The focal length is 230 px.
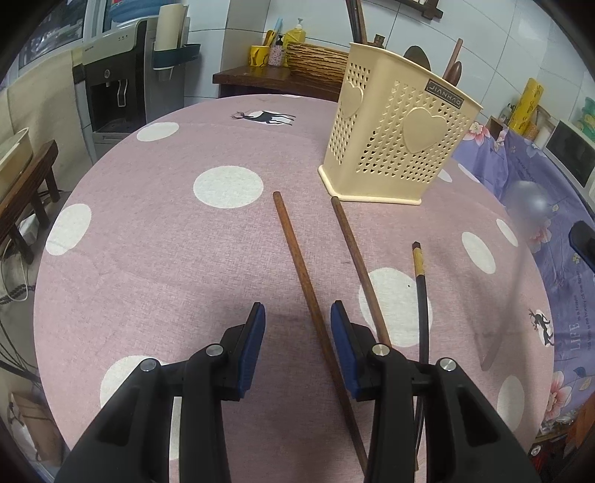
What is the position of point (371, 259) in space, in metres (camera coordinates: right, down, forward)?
(0.063, 0.009, 0.190)

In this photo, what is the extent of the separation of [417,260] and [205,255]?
0.185 meters

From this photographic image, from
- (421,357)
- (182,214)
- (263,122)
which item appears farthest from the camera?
(263,122)

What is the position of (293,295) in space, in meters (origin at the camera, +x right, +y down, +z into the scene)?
(-0.003, 0.032, 0.156)

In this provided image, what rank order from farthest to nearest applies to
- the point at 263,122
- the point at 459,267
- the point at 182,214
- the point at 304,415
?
the point at 263,122
the point at 459,267
the point at 182,214
the point at 304,415

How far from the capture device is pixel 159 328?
0.120m

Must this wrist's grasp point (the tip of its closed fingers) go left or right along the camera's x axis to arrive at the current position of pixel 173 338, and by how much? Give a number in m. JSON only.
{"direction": "left", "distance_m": 0.078}

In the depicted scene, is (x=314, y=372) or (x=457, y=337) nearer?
(x=314, y=372)

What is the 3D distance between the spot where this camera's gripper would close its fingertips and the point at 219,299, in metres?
0.054

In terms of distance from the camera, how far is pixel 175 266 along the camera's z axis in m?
0.149

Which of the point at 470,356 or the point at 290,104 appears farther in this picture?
the point at 290,104

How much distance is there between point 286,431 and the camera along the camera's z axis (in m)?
0.100

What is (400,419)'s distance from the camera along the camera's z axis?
0.045 m

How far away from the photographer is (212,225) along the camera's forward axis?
179 mm

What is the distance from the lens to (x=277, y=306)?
148 mm

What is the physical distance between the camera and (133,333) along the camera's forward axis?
0.370ft

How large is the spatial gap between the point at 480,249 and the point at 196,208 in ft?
1.144

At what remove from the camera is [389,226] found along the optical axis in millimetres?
222

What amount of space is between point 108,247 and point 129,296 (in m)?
0.057

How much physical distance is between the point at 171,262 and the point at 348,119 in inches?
7.56

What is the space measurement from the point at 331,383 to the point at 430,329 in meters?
0.097

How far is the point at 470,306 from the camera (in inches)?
7.03

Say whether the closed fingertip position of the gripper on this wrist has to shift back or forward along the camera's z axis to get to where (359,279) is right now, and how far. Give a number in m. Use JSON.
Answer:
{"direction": "forward", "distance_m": 0.044}

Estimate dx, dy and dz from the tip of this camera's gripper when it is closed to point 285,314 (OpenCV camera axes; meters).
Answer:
(-0.008, 0.008, 0.016)

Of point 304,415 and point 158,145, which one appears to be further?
point 158,145

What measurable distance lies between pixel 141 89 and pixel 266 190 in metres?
0.686

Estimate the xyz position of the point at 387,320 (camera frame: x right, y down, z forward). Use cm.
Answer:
(6.7, 5.3, 15.7)
